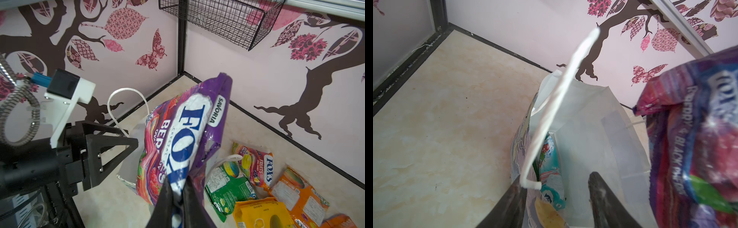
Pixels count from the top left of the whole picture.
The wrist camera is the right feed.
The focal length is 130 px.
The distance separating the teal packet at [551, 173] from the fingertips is 22.3 cm.
